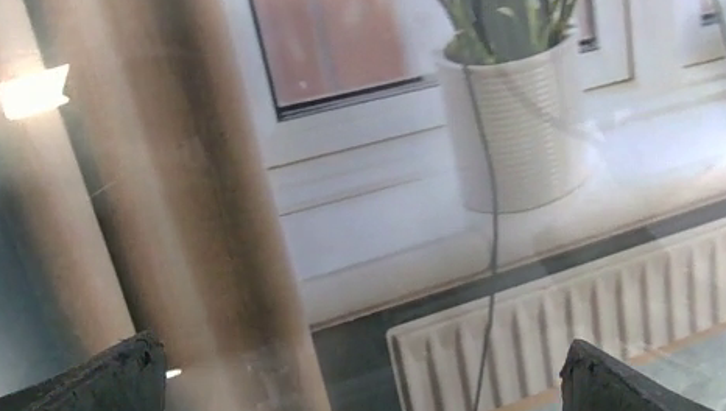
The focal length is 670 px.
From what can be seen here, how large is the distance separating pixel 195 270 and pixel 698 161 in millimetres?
168

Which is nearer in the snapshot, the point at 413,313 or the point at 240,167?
the point at 240,167

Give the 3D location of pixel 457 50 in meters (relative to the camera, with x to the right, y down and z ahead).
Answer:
(0.027, -0.043, 0.193)

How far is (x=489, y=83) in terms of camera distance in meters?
0.197

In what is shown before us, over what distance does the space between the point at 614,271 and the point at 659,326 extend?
0.100 feet

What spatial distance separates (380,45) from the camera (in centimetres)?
18.6

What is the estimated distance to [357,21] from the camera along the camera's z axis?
18.3 cm

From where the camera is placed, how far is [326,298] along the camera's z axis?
7.57 inches

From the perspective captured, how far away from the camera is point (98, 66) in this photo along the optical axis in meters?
0.167

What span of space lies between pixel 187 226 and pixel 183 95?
0.109 ft

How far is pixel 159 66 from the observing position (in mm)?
171

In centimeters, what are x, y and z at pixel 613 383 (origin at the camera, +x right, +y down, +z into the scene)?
(4.3, 3.1, 11.2)

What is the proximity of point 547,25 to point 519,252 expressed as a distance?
6.8cm

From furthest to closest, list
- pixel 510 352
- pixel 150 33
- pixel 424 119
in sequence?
pixel 510 352 > pixel 424 119 > pixel 150 33

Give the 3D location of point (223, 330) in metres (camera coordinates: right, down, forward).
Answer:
(-0.038, 0.035, 0.185)

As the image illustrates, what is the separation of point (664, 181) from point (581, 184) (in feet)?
0.108

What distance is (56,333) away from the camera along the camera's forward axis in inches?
6.80

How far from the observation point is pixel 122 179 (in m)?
0.172

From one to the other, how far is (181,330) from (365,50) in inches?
3.56

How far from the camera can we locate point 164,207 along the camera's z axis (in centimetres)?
17.6

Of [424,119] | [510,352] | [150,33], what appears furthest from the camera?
[510,352]

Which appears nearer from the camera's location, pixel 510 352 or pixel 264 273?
pixel 264 273
